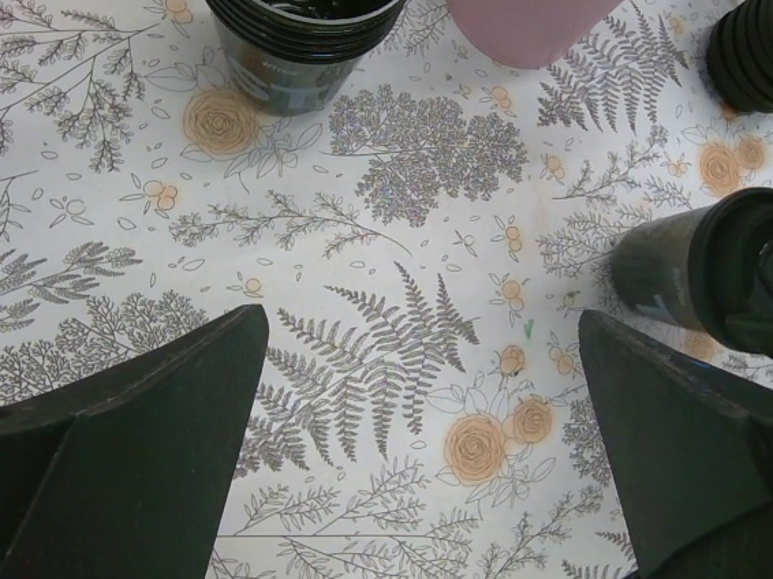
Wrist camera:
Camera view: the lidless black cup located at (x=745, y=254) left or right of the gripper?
right
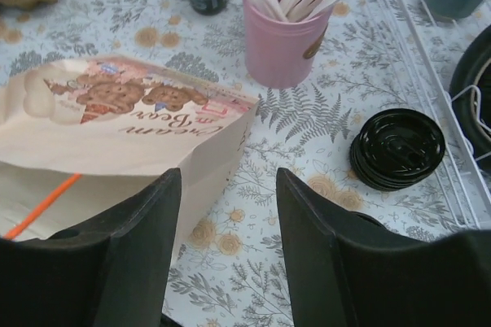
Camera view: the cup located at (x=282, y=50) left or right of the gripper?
right
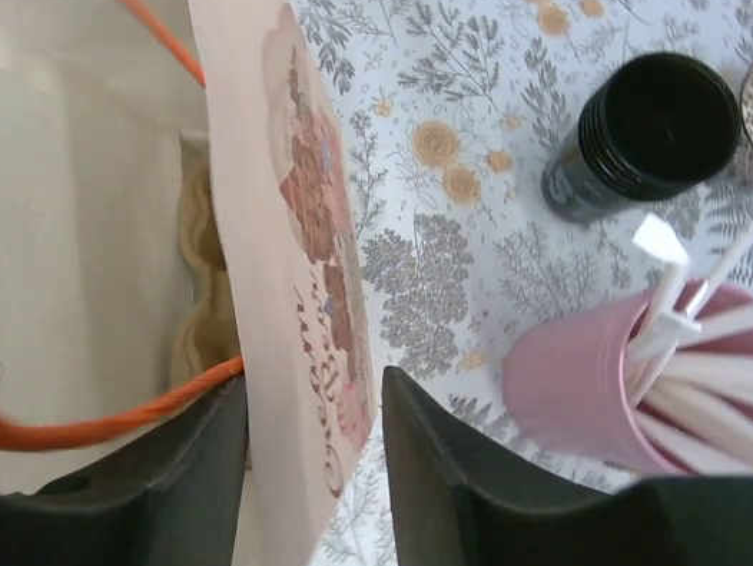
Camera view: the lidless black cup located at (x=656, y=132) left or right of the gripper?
right
